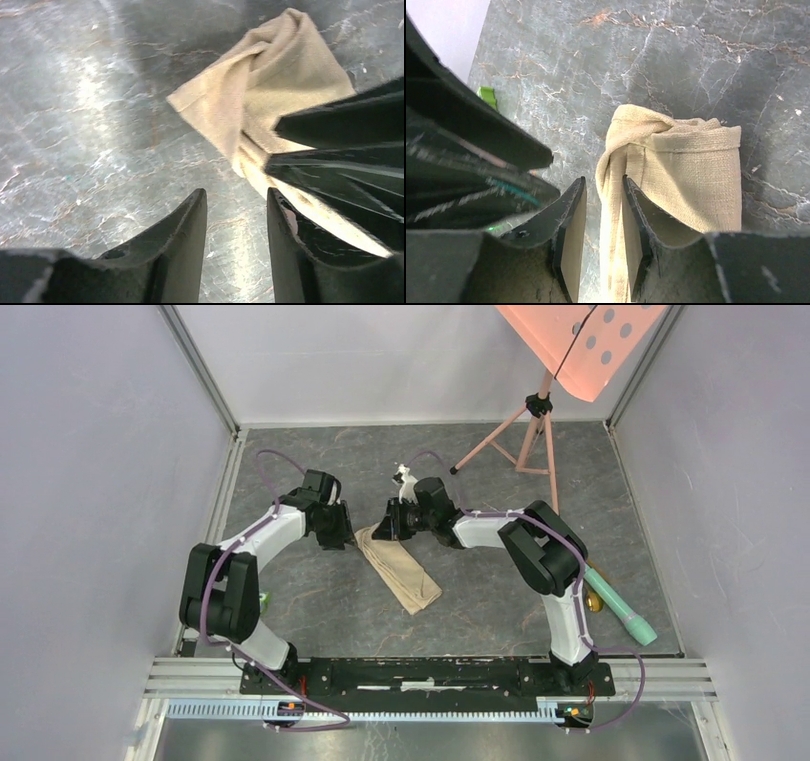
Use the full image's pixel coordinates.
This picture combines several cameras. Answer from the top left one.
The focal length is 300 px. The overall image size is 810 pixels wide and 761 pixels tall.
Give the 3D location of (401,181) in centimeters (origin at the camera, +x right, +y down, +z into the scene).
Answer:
(7.9, 1.2, 10.9)

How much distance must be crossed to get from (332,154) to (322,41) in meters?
0.074

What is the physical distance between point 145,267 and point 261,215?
0.186 meters

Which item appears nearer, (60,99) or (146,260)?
(146,260)

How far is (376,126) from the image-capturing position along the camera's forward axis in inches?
5.07

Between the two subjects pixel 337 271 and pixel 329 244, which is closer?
pixel 337 271

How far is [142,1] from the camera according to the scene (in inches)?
6.14

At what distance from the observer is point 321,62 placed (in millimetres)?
164

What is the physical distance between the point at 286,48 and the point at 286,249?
10.9cm

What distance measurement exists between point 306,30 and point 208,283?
209mm

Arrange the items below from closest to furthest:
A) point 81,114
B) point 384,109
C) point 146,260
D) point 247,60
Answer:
point 146,260 < point 384,109 < point 247,60 < point 81,114

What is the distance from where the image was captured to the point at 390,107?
0.118 meters

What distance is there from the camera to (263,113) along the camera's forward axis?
0.178 metres

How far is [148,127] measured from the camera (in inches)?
7.30

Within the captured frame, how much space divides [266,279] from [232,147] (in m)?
0.163

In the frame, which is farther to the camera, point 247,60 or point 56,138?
point 56,138

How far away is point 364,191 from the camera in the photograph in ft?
0.400

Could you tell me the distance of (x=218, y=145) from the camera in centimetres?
17.0

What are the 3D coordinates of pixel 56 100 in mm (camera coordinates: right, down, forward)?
(-76, -27, 170)

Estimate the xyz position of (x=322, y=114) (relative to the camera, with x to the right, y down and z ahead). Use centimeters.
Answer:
(5.7, -1.7, 13.5)

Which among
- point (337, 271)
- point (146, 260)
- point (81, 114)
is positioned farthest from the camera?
point (81, 114)

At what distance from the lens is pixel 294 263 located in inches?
2.74

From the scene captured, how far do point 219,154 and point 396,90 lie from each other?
4.46 inches
